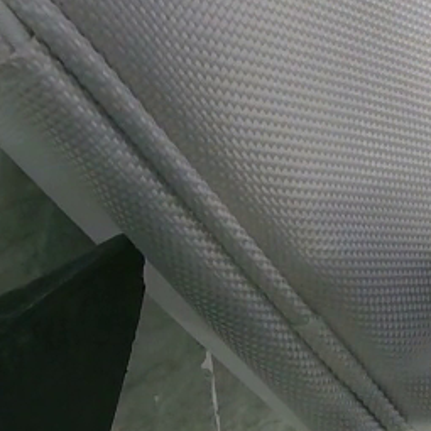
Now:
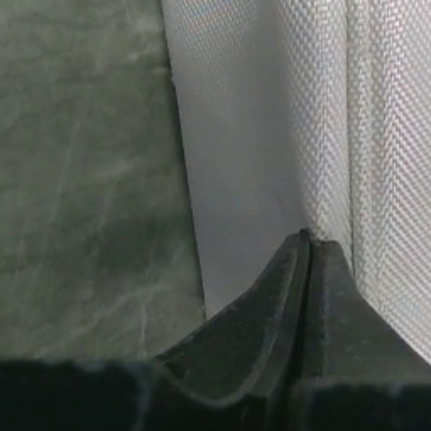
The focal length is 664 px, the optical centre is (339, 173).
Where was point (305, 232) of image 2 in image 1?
moved
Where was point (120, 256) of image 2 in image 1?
hidden
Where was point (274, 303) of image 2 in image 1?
on the gripper
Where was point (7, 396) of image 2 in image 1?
on the gripper
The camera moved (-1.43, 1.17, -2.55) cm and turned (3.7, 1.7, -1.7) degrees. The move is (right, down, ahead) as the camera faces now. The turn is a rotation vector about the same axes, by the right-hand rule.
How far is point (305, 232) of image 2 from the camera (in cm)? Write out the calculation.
Same point in image 1: it moved, so can't triangulate
Estimated depth ≈ 14.4 cm
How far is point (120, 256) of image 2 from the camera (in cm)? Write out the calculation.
Same point in image 1: hidden, so can't triangulate
Estimated depth ≈ 20.5 cm
